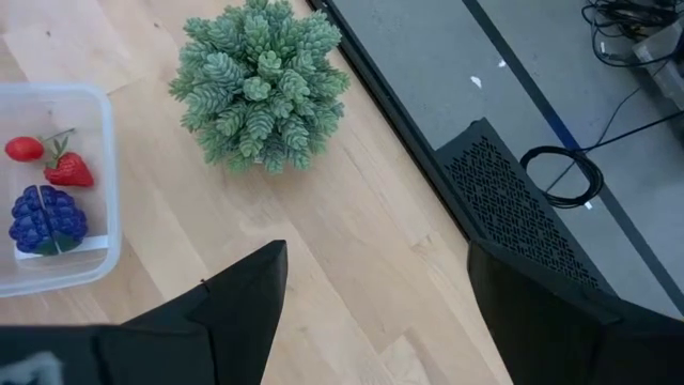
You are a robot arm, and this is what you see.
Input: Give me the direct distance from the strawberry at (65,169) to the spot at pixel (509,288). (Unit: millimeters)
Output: 370 millimeters
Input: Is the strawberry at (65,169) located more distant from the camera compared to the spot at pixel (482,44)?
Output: no
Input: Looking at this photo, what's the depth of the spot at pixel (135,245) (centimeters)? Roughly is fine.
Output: 33 centimeters
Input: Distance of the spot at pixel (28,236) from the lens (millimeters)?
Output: 274 millimeters
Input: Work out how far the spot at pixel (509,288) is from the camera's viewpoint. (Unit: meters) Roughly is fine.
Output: 0.08 meters
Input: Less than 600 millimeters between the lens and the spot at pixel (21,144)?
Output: yes
